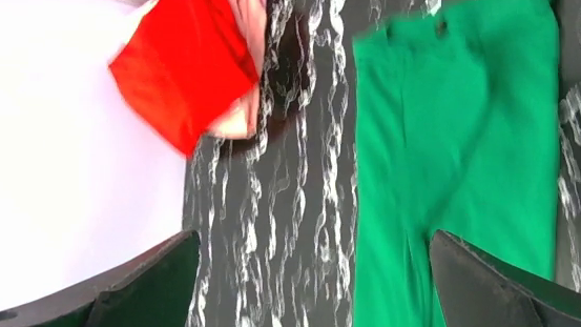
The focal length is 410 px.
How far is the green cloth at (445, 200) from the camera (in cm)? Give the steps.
True span ≈ 20.0 cm
Opposite edges: (359, 199), (555, 203)
Apparent span = √((555 - 359)² + (203 - 199)²) = 196 px
Depth = focal length × true span / apparent span = 410 × 20.0 / 196 = 41.8 cm
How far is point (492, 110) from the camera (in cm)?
36.4
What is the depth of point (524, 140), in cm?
34.9
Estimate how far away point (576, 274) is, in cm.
32.4
